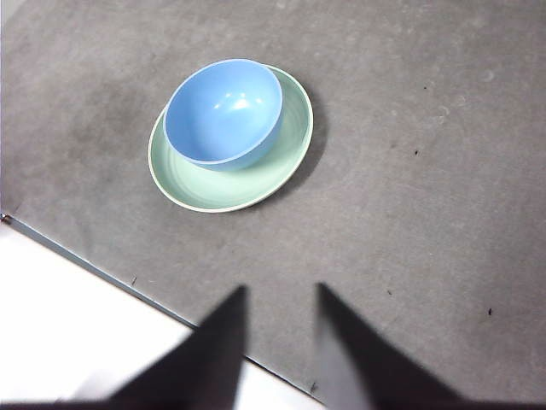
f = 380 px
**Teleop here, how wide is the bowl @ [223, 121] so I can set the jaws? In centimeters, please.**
12.8

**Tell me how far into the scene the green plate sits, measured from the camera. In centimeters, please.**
44.3

